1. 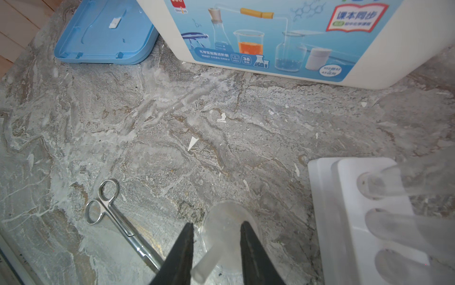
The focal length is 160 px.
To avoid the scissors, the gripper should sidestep right.
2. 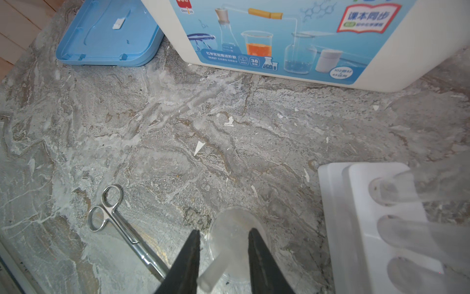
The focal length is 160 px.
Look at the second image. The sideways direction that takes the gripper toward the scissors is left.
